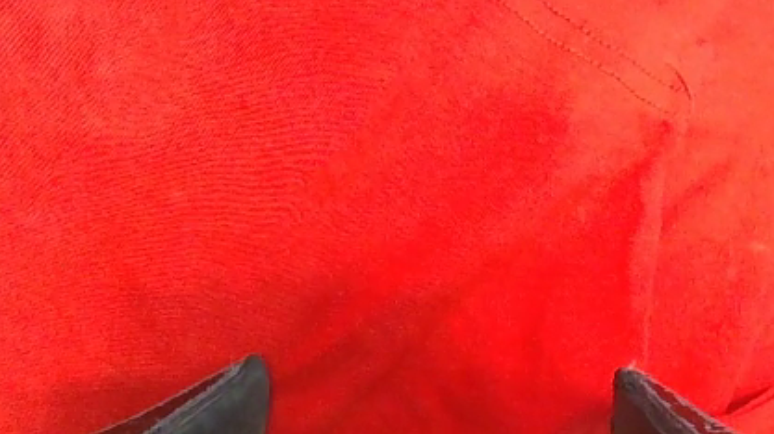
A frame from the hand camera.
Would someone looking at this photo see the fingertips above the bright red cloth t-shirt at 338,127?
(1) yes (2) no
2

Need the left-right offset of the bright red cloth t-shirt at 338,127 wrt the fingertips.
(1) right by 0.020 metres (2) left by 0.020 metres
2

